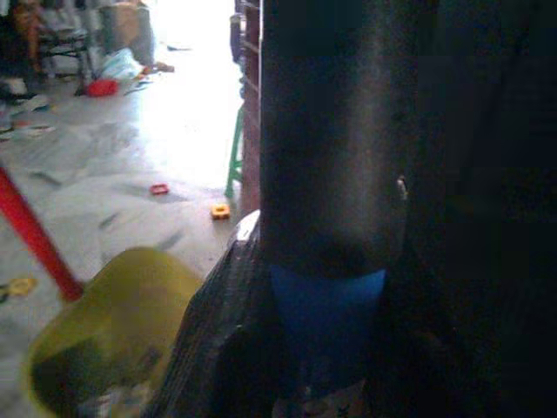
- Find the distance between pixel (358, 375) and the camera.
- roughly 6.9 cm
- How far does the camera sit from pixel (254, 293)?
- roughly 6.1 cm
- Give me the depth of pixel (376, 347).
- roughly 6.5 cm
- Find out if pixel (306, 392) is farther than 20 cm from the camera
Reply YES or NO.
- NO
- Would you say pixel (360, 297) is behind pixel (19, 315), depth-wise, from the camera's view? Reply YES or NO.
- NO
